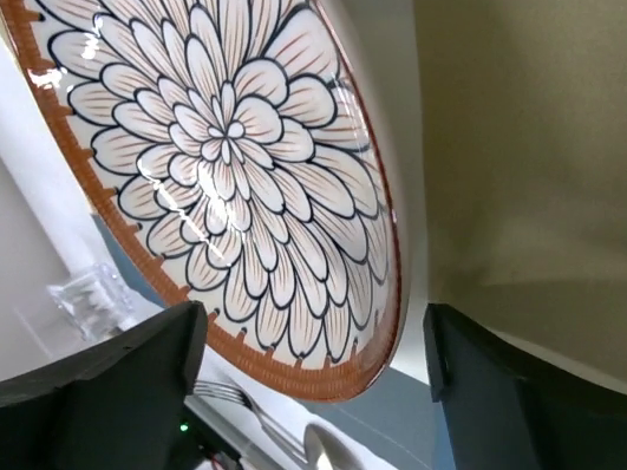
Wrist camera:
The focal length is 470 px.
With one ping from a sonar on the camera, would it pick up the echo off the silver spoon at 333,463 before the one off the fork at 207,389?
(a) no
(b) yes
(b)
Suppose a robot must pull the plate at 198,96, not push it, so it lines up with the image centre. Which side of the plate at 198,96 should the gripper hold, right or left?
(a) right
(b) left
(a)
Imagine walking toward the camera from a point far beyond both objects along its line of sight. Which would you reach first, the silver spoon at 333,463 or the fork at 207,389?
(a) the fork
(b) the silver spoon
(a)
If the robot pushed the fork at 207,389 sideways toward the silver spoon at 333,463, would it push to the right or left, as seen by the camera?
(a) right
(b) left
(a)
Sorting the image centre and the fork at 207,389 by x ascending, which comes first, the object or the centre?
(a) the centre
(b) the object
(b)
